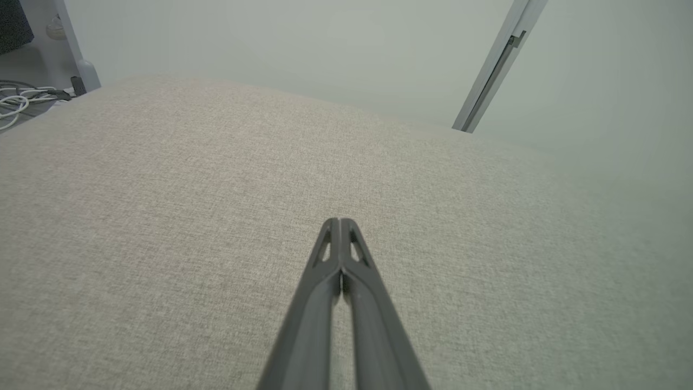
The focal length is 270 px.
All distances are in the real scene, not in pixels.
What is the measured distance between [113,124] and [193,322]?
0.776ft

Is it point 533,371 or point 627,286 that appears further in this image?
point 627,286

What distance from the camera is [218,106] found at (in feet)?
1.028

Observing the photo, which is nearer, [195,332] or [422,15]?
[195,332]

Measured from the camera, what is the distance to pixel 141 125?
0.256 m

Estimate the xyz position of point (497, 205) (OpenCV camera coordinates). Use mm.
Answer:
(147, -1, 257)

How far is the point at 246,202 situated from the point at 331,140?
0.432 feet

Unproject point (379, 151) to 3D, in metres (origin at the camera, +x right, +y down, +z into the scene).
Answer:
(0.036, -0.061, 0.295)

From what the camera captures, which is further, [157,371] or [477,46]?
[477,46]

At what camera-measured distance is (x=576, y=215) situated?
10.87 inches

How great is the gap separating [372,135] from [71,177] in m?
0.282

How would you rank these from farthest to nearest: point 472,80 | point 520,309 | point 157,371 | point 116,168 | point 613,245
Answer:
point 472,80
point 613,245
point 116,168
point 520,309
point 157,371

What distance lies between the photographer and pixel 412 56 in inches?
23.67

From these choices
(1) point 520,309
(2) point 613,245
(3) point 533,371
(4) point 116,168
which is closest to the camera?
(3) point 533,371

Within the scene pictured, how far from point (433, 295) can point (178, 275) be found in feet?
0.517

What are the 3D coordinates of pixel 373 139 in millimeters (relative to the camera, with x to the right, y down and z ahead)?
(32, -80, 318)

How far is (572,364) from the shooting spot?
160 mm

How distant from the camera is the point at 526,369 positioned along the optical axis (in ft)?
0.502

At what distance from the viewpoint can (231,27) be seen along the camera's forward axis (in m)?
0.580

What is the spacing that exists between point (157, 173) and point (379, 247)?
185 millimetres

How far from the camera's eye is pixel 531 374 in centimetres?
15.2

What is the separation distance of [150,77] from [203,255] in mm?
341

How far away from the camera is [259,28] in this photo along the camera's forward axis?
58.0 centimetres
